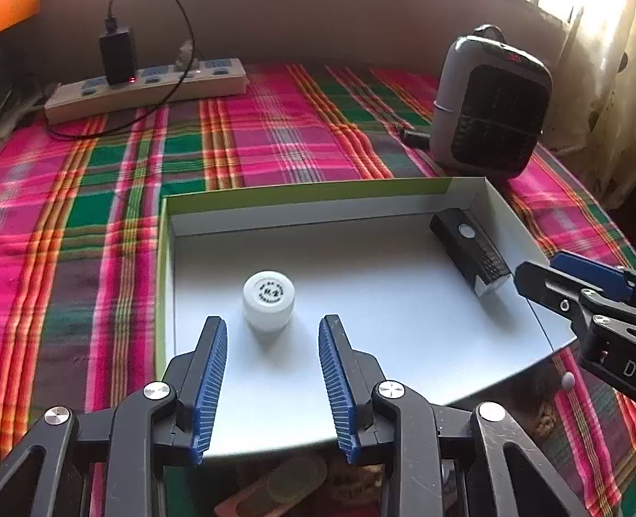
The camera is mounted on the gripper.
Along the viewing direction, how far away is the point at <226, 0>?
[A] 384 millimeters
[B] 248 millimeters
[A] 384 millimeters
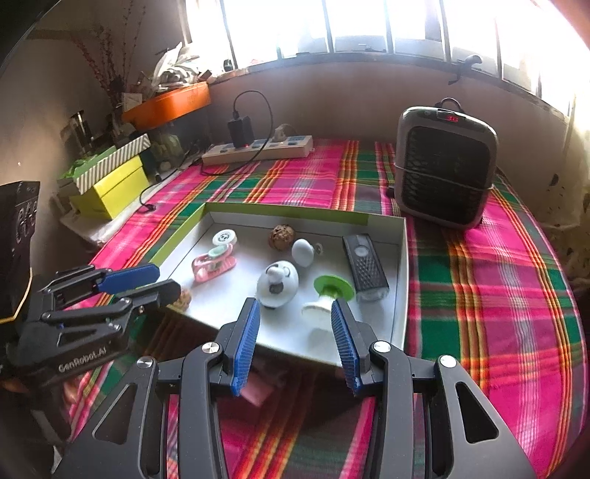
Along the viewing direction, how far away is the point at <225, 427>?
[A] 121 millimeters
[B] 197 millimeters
[A] 121 millimeters
